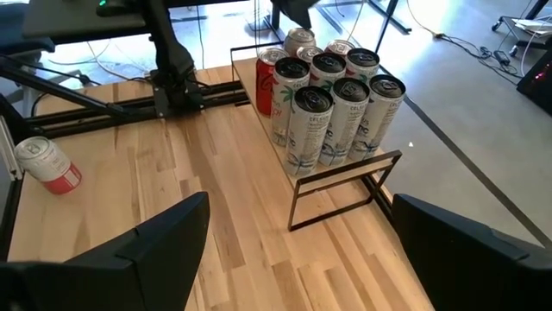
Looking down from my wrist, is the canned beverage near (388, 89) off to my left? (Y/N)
N
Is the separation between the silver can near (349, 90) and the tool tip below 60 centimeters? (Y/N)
Y
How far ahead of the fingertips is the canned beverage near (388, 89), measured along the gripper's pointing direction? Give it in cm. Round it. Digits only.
33
